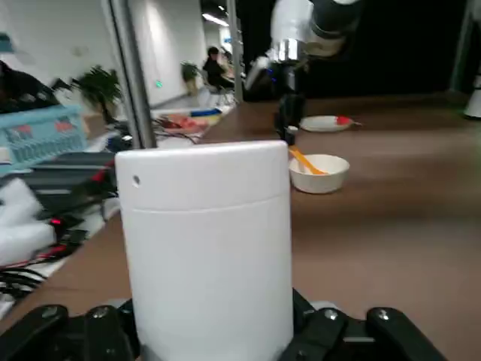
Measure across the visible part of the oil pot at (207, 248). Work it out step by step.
True size ≈ 5.3 cm
Edges: (127, 260), (290, 249)
Apparent size = √((290 − 127)² + (260 − 249)²) = 163 px
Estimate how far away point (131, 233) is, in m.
0.09
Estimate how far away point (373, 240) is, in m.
0.42
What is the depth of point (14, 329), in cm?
9.1
